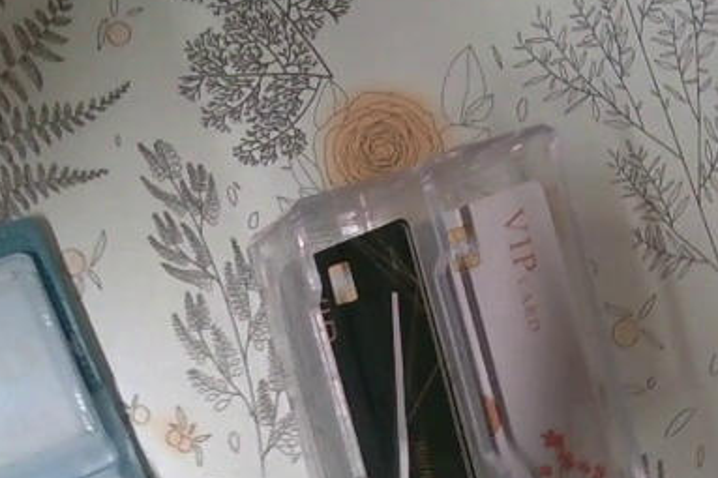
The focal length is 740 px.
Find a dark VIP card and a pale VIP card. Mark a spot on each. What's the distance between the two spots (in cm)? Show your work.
Dark VIP card: at (362, 270), depth ≈ 20.0 cm
Pale VIP card: at (508, 270), depth ≈ 18.2 cm
Gap in the image plane ≈ 3.7 cm
Depth gap = 20.0 - 18.2 = 1.8 cm
Straight-line distance = √(gap in the image plane² + depth gap²) = √(3.7² + 1.8²) = 4.1 cm
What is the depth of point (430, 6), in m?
0.235
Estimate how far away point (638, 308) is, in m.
0.241
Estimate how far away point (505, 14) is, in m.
0.237
